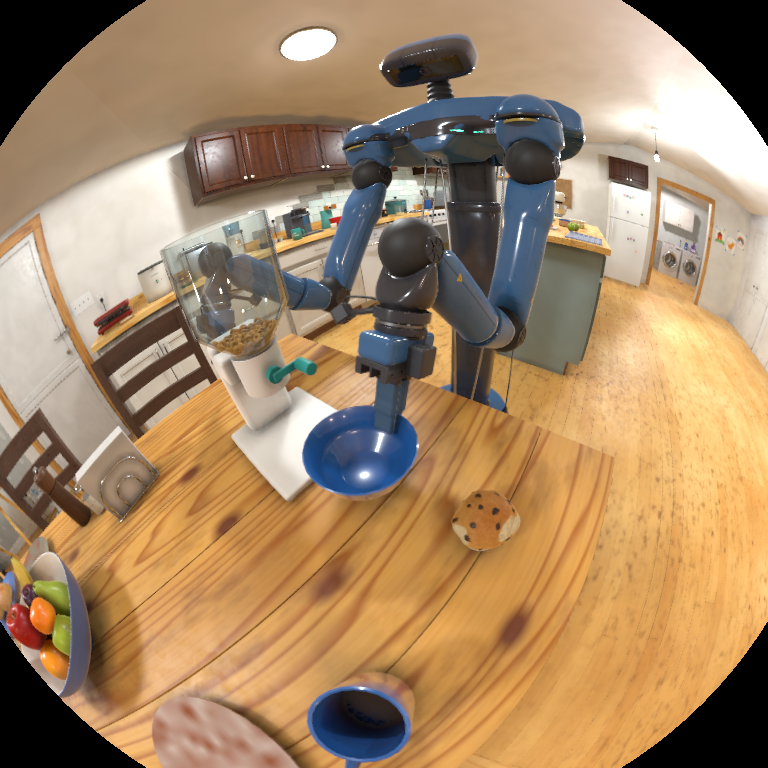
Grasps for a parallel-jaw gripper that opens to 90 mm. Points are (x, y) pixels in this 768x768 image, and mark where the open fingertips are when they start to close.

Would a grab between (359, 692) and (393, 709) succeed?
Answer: No

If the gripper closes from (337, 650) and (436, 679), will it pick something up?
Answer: No

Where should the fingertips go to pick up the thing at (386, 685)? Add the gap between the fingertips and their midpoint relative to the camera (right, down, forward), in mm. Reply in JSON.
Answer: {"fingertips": [[339, 682], [415, 717]], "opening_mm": 90, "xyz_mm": [-8, 326, 139]}

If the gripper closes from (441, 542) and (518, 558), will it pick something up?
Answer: No

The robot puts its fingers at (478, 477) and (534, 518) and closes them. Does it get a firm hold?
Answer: No

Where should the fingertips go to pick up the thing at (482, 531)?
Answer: [[449, 509], [520, 538]]

